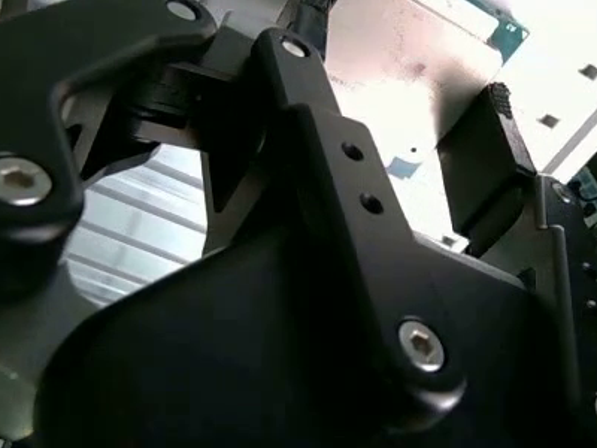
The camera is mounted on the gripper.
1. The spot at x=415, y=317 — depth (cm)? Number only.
7.0
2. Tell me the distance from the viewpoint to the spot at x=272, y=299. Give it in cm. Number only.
7.5
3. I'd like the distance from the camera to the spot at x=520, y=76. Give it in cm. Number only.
34.2
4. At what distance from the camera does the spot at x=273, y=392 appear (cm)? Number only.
6.6
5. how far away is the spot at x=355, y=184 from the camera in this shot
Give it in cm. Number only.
8.4
